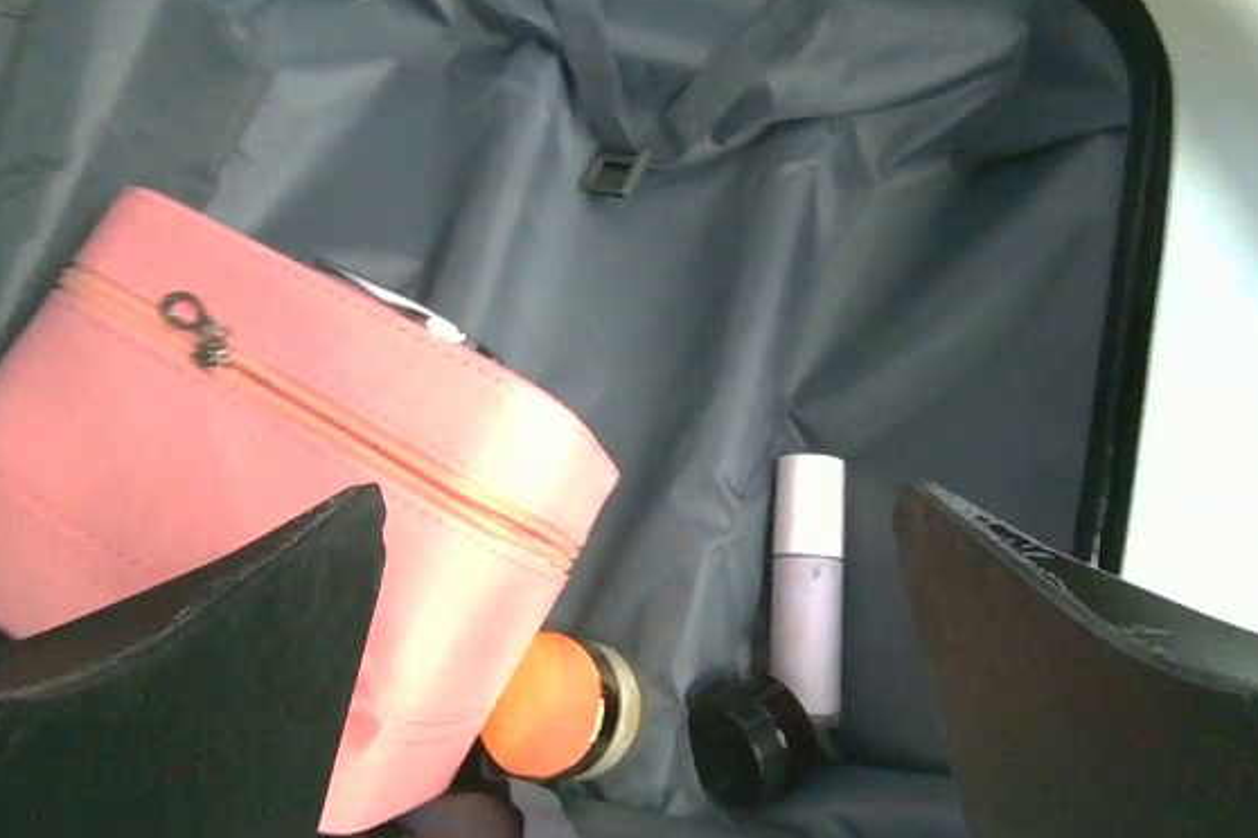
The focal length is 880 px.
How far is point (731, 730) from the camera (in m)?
0.35
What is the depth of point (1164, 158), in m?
0.34
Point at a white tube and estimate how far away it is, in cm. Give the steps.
Position in the image: (808, 580)
Opposite edges: (804, 708), (809, 453)
Size in pixels = sqrt((809 - 804)^2 + (708 - 453)^2) = 255 px
Actual size ≈ 10.9 cm
Depth = focal length * actual size / size in pixels = 880 * 10.9 / 255 = 37.6 cm
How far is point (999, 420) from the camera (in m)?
0.36
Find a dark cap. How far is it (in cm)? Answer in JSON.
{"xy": [742, 730], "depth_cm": 34.5}
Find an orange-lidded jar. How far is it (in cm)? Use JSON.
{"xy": [551, 703], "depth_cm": 33.1}
